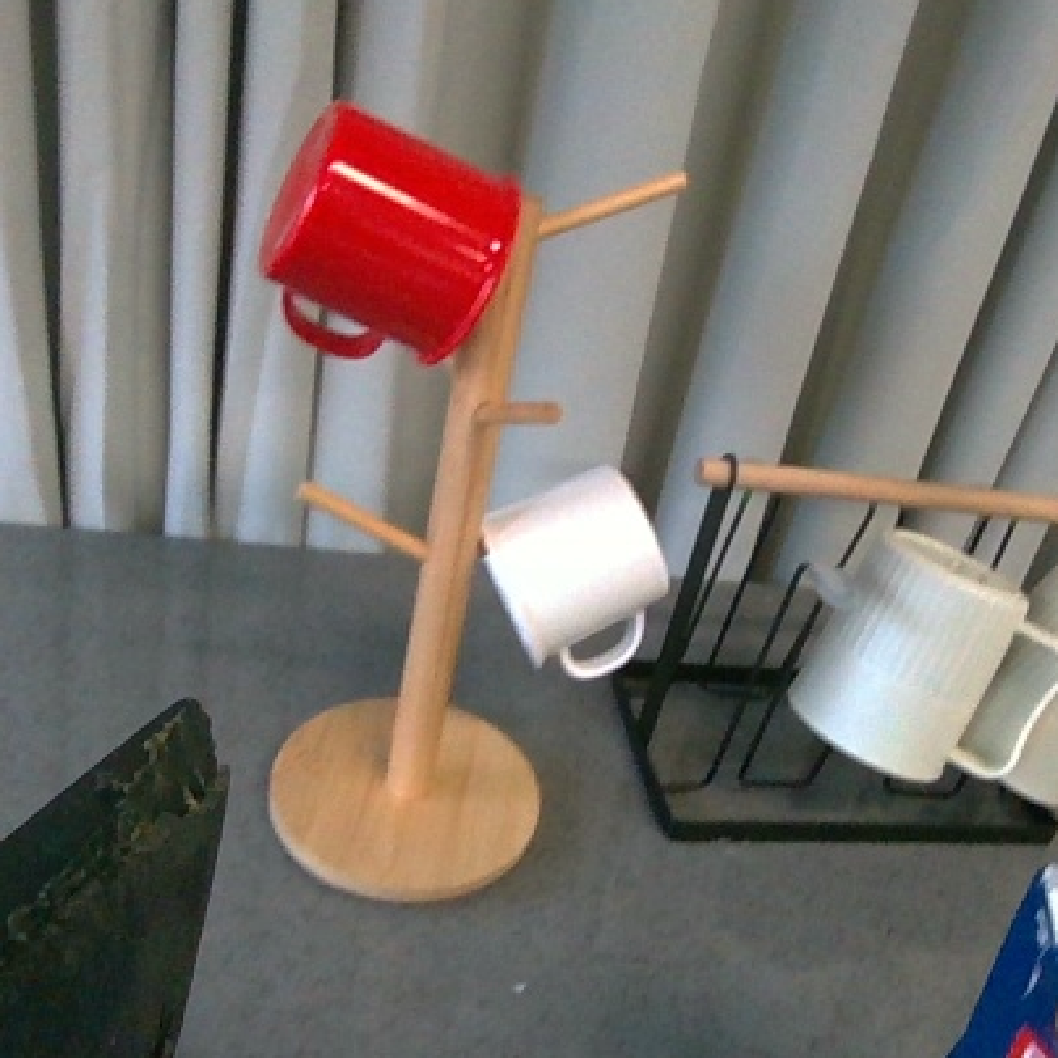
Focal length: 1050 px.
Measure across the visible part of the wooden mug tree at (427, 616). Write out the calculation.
Real span ≈ 29.1 cm
Edge pixels: (363, 893), (525, 196)
Span in the image = √((525 - 363)² + (893 - 196)²) = 716 px
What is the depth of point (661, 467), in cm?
73.0
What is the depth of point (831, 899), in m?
0.504
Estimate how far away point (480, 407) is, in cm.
40.2
